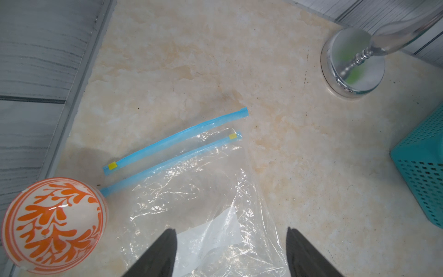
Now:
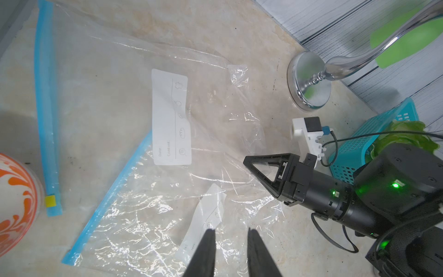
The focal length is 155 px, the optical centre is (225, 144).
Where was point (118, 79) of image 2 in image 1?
[153, 106]
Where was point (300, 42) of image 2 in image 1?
[335, 20]
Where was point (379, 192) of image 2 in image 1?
moved
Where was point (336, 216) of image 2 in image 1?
moved
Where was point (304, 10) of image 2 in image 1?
out of view
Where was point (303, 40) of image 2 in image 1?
[339, 16]
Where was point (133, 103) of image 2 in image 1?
[167, 124]
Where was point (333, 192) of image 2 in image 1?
moved
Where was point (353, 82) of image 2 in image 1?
[421, 48]
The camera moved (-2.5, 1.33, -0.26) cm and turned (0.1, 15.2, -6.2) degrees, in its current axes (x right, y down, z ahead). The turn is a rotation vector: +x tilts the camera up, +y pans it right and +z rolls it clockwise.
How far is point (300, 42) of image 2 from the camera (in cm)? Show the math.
Same point in image 1: (335, 20)
Lens distortion: small, but non-square pixels can throw off triangulation
Depth: about 43.4 cm
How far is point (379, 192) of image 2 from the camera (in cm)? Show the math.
Same point in image 1: it moved, so can't triangulate
Depth: about 16.4 cm
